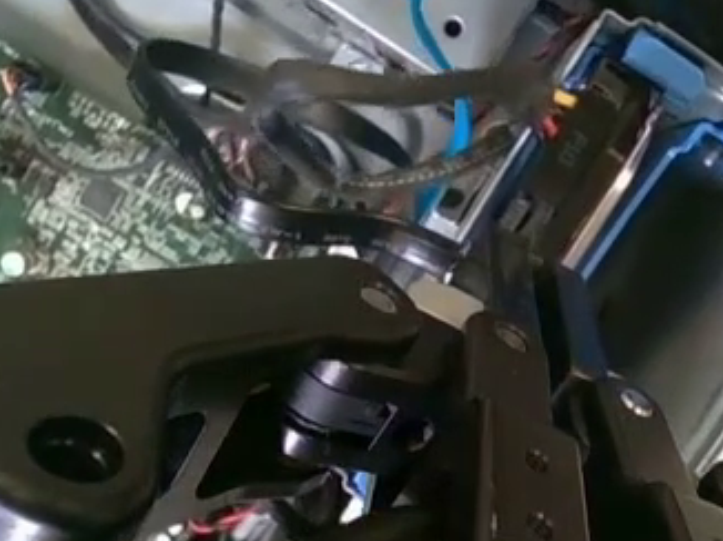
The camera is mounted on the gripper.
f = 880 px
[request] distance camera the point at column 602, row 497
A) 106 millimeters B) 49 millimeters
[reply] A) 106 millimeters
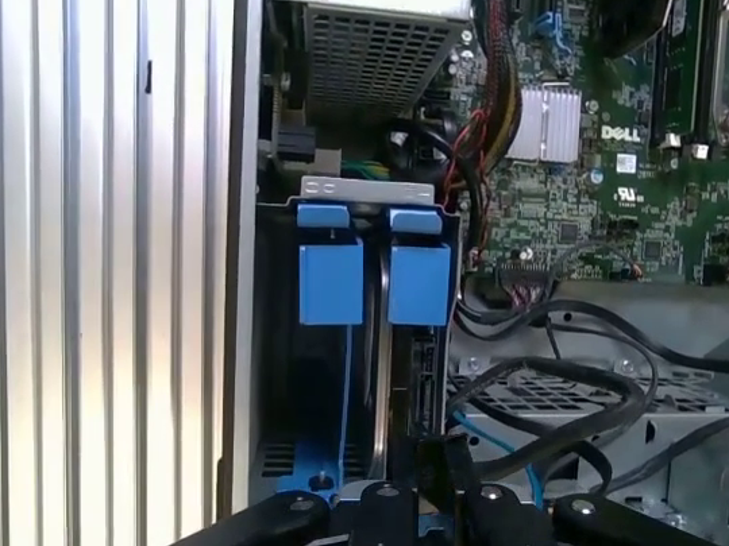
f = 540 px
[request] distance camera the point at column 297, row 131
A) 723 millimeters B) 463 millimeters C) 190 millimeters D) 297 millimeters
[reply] C) 190 millimeters
